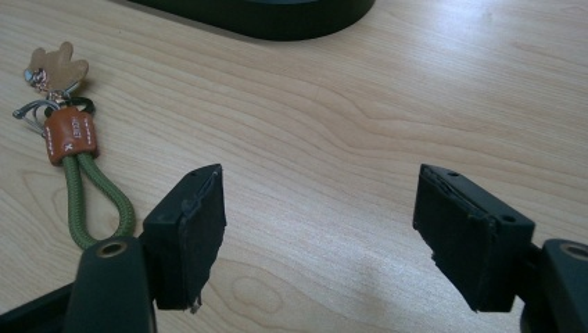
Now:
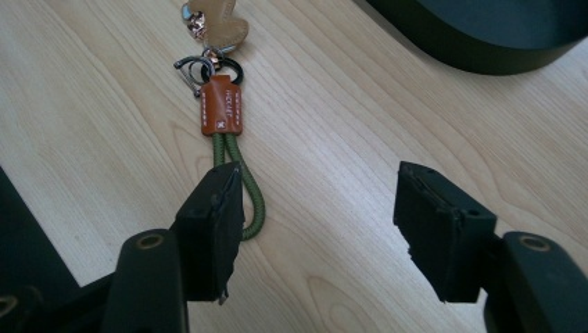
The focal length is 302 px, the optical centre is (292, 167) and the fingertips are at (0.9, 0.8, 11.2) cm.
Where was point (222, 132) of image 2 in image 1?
[72, 154]
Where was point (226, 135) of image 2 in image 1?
[78, 156]
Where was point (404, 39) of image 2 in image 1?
[239, 36]
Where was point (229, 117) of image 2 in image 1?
[78, 139]
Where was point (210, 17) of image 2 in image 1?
[49, 68]
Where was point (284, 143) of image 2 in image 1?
[147, 147]
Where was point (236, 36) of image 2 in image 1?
[77, 74]
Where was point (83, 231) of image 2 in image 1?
out of view
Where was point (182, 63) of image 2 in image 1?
[23, 111]
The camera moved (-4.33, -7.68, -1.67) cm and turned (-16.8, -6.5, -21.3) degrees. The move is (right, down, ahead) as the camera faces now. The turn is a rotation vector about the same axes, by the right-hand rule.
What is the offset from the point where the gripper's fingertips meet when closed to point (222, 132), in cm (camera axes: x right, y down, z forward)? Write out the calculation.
Match in image 1: (72, 154)
Lens distortion: small
Corrected for the turn = (72, 154) rotated by (16.8, 6.5, 21.3) degrees = (139, -9)
Shift in y = -9 - 132 = -141 px
Pixels from centre = -9 - 167 = -176 px
Depth = (focal length * move down - pixels from centre * move ahead) / shift = (302 * (-7.68) - (-176) * (-1.67)) / (-141) = (-2319.36 - 293.92) / (-141) = -2613.28 / (-141) = 18.5 cm
Right of the camera = (x - centre x) * depth / focal length = (222 - 292) * 18.5 / 302 = -4.3 cm
Down from the camera = (y - centre y) * depth / focal length = (132 - 167) * 18.5 / 302 = -2.1 cm
From the fingertips = (right, down, depth) - fingertips = (-4.3, -2.1, 18.5) - (0.9, 0.8, 11.2) = (-5.2, -2.9, 7.3) cm
Between the fingers? no
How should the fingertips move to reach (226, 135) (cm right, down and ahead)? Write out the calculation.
Match in image 1: (78, 156)
Lens distortion: small
Corrected for the turn = (78, 156) rotated by (16.8, 6.5, 21.3) degrees = (144, -5)
Shift in y = -5 - 135 = -140 px
Pixels from centre = -5 - 167 = -172 px
Depth = (focal length * move down - pixels from centre * move ahead) / shift = (302 * (-7.68) - (-172) * (-1.67)) / (-140) = (-2319.36 - 287.24) / (-140) = -2606.6 / (-140) = 18.6 cm
Right of the camera = (x - centre x) * depth / focal length = (226 - 292) * 18.6 / 302 = -4.1 cm
Down from the camera = (y - centre y) * depth / focal length = (135 - 167) * 18.6 / 302 = -2.0 cm
From the fingertips = (right, down, depth) - fingertips = (-4.1, -2.0, 18.6) - (0.9, 0.8, 11.2) = (-5.0, -2.8, 7.4) cm
Between the fingers? no
